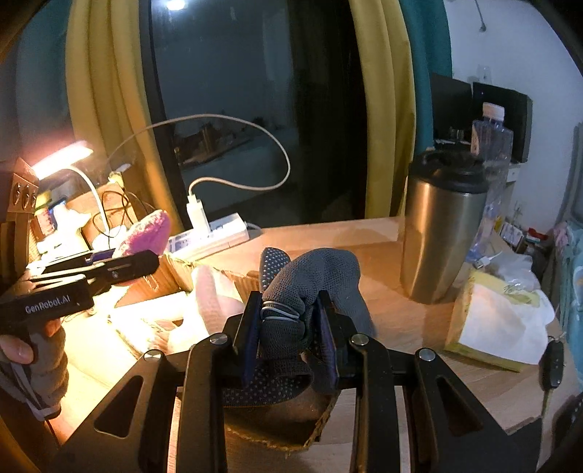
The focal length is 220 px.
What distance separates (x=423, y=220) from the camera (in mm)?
184

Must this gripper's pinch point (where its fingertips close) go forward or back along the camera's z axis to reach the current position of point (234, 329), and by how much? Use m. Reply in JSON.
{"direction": "back", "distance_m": 0.041}

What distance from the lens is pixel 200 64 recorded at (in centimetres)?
51.0

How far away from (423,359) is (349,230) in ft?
1.096

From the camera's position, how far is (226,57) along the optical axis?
532 millimetres

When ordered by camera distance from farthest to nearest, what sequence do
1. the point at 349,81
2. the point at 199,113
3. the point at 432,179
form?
the point at 349,81, the point at 199,113, the point at 432,179

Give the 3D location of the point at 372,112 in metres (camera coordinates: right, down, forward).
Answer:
(0.275, -0.407, 0.612)

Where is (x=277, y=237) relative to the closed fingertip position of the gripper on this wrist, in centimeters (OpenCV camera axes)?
(-2.1, -3.8, 27.0)

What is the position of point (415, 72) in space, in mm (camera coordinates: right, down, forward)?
(451, -590, 536)

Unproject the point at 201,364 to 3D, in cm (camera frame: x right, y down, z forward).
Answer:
(-2.8, 4.1, 6.1)

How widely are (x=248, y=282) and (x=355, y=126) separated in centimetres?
78.6

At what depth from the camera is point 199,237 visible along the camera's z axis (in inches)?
15.08

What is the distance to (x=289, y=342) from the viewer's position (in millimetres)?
97

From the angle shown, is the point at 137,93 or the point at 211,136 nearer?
the point at 137,93

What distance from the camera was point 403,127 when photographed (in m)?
0.648

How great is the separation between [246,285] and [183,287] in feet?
0.451

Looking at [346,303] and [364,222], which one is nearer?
[346,303]

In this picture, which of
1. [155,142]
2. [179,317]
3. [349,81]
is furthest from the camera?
[349,81]

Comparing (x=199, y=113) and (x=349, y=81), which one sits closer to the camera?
(x=199, y=113)

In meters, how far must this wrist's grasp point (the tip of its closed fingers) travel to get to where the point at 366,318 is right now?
0.050

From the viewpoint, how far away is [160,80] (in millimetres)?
472

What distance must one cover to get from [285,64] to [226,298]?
0.775m

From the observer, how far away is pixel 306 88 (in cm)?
67.0

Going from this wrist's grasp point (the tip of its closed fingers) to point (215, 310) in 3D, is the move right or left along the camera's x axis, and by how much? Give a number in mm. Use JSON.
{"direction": "left", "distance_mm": 66}

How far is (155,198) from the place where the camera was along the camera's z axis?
1.532 feet

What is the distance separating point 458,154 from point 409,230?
97 millimetres

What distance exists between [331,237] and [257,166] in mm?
469
